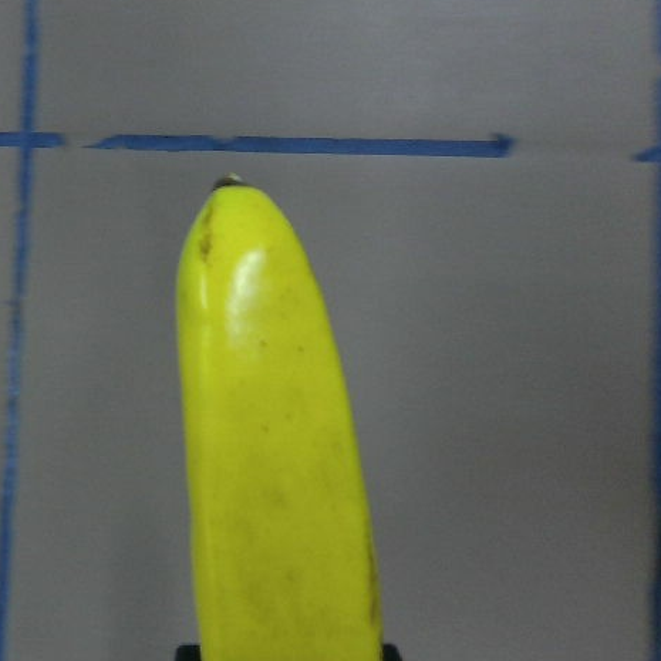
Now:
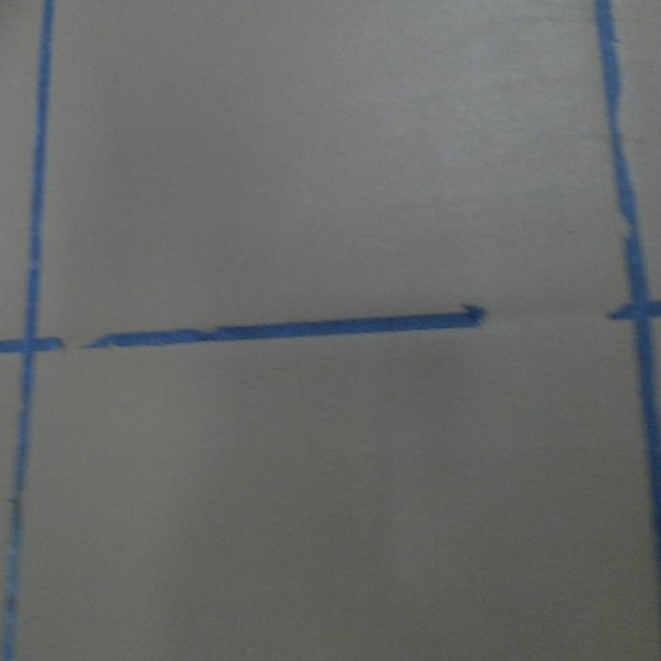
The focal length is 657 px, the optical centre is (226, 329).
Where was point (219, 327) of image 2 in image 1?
[237, 136]
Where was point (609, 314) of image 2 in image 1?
[633, 155]
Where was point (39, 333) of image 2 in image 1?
[37, 128]
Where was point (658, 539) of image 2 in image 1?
[642, 370]
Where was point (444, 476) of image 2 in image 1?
[451, 302]
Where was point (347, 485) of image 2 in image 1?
[356, 304]
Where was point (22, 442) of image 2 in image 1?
[17, 242]
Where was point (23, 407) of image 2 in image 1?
[19, 205]
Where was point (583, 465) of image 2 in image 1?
[585, 299]
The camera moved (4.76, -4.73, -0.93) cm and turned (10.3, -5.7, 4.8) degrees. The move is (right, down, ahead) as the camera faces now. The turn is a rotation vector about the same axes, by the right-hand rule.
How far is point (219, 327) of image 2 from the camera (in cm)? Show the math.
Same point in image 1: (237, 136)
Lens distortion: small
With the camera's turn undone = (237, 136) rotated by (-10.3, 5.7, -4.8) degrees = (290, 255)
Parallax in y = 255 − 327 = -72 px
Pixels from centre = 255 − 329 = -74 px
Depth = (focal length × move down − pixels from centre × move ahead) / parallax = (657 × (-4.73) − (-74) × (-0.93)) / (-72) = (-3107.61 − 68.82) / (-72) = -3176.43 / (-72) = 44.1 cm
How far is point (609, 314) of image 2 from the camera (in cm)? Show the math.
Same point in image 1: (633, 155)
Lens distortion: small
With the camera's turn undone = (633, 155) rotated by (-10.3, 5.7, -4.8) degrees = (700, 233)
Parallax in x = 700 − 609 = 91 px
Pixels from centre = 700 − 226 = 474 px
Depth = (focal length × move right − pixels from centre × move ahead) / parallax = (657 × 4.76 − 474 × (-0.93)) / 91 = (3127.32 − (-440.82)) / 91 = 3568.14 / 91 = 39.2 cm
